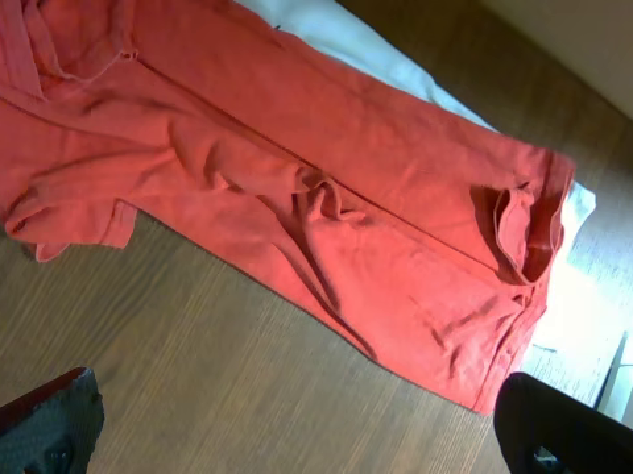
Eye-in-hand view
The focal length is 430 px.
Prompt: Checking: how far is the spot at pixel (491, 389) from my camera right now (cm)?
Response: 36.1

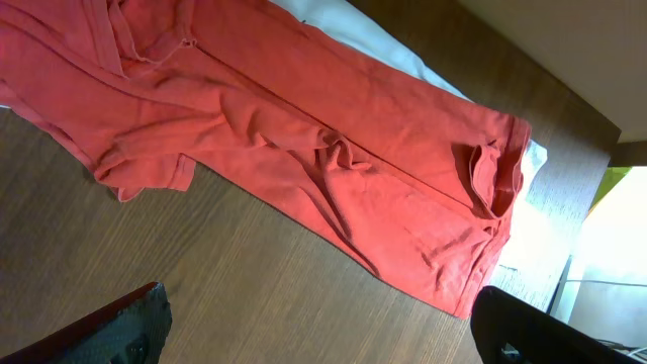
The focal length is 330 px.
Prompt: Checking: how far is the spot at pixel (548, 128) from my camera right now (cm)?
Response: 38.1

